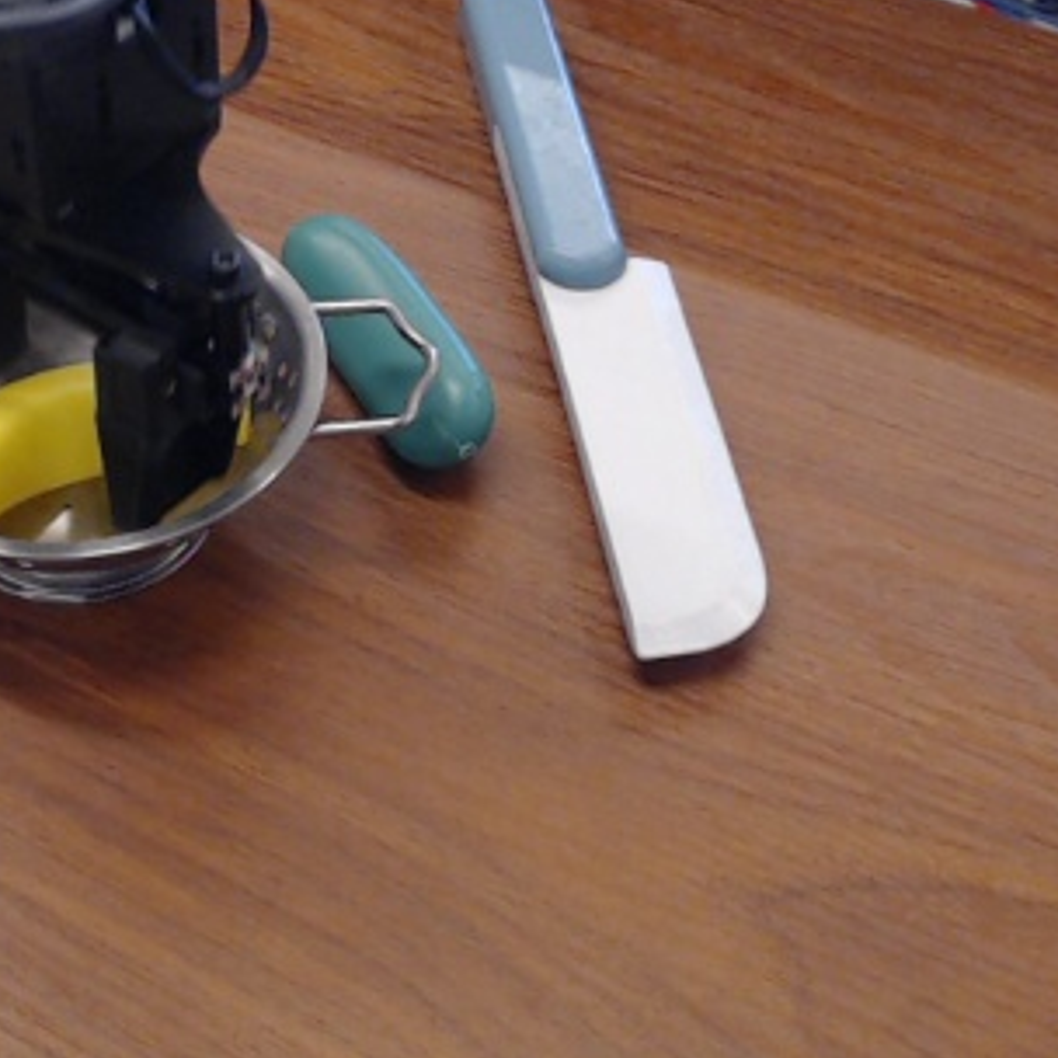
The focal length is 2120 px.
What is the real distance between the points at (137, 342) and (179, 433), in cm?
2.1
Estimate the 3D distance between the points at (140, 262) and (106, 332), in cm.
2.8
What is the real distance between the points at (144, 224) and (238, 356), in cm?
2.8
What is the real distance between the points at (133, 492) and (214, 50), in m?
0.083
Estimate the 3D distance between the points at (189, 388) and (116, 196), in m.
0.037
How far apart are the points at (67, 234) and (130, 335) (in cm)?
2.1
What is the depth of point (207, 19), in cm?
37.8
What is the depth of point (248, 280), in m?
0.359
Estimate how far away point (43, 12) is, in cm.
33.9
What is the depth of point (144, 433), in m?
0.378
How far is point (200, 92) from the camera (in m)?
0.386
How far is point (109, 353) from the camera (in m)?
0.373
